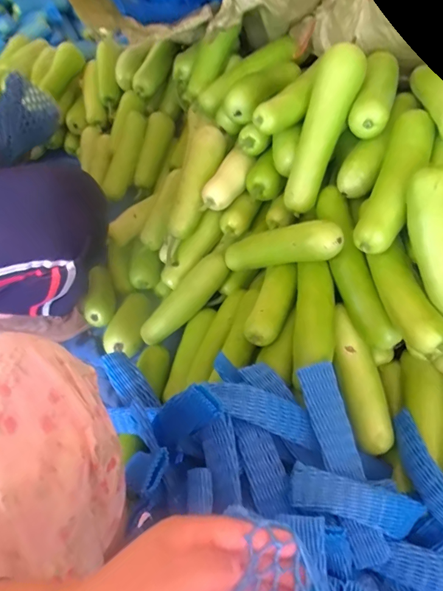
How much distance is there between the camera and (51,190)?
56.7 cm

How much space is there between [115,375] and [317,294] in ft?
1.195

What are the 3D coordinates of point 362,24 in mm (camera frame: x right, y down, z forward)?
(240, -458, 666)

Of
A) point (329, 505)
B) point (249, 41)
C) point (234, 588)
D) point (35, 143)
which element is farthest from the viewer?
point (249, 41)

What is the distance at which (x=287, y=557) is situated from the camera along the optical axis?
26.3cm

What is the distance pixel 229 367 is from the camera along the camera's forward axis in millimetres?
557

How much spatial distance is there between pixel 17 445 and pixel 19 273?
0.256m

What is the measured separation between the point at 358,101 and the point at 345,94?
24mm

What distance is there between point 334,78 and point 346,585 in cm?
66.8

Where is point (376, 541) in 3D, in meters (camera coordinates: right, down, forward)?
(0.185, 0.294, 0.471)

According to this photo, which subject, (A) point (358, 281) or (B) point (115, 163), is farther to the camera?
(B) point (115, 163)

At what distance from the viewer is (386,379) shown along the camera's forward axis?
0.644 metres

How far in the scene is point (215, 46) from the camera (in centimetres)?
79.0

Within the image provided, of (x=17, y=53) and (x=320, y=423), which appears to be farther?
(x=17, y=53)

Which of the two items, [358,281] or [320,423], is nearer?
[320,423]

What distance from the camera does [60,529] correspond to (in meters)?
0.335

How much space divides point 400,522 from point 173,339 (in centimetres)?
46.5

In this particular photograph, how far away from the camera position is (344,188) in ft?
1.997

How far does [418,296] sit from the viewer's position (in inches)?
19.79

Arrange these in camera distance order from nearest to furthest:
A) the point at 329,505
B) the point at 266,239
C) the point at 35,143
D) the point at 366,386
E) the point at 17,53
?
the point at 329,505 → the point at 366,386 → the point at 266,239 → the point at 35,143 → the point at 17,53

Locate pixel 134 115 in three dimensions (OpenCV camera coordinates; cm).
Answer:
(-21.3, -44.1, 96.5)

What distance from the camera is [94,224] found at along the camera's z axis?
0.668m

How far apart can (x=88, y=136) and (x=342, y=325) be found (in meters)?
0.861
